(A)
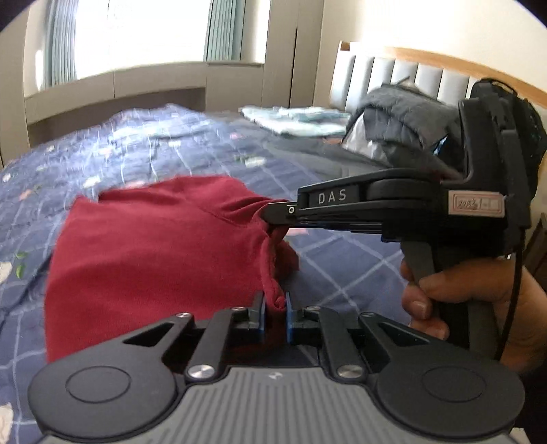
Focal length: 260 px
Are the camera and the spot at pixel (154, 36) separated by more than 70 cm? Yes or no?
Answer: yes
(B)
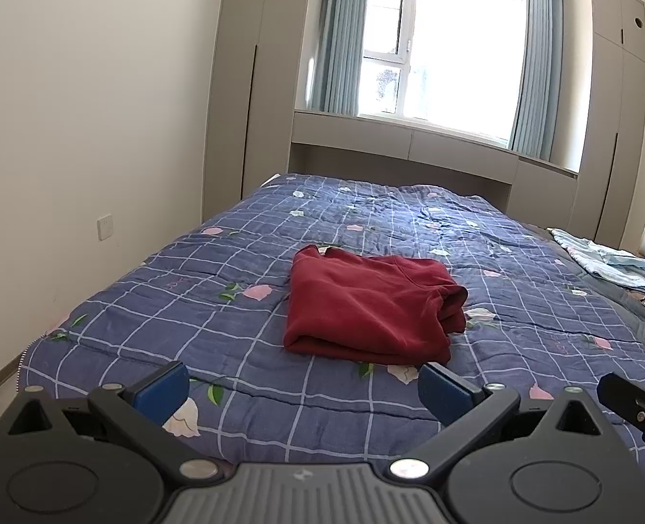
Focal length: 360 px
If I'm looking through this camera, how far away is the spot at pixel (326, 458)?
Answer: 26.4 cm
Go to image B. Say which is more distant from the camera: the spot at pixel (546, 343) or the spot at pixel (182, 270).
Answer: the spot at pixel (182, 270)
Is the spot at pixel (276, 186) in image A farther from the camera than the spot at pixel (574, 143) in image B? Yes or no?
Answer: no
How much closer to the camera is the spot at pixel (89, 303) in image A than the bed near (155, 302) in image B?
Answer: 29.5 cm
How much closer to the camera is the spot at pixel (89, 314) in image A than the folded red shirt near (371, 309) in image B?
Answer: 29.3 cm
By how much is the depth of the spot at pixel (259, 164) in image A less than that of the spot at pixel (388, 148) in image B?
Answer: 149.4 cm
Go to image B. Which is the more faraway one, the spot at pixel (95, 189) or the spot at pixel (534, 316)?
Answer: the spot at pixel (95, 189)
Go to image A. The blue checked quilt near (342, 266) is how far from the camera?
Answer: 25.5 cm
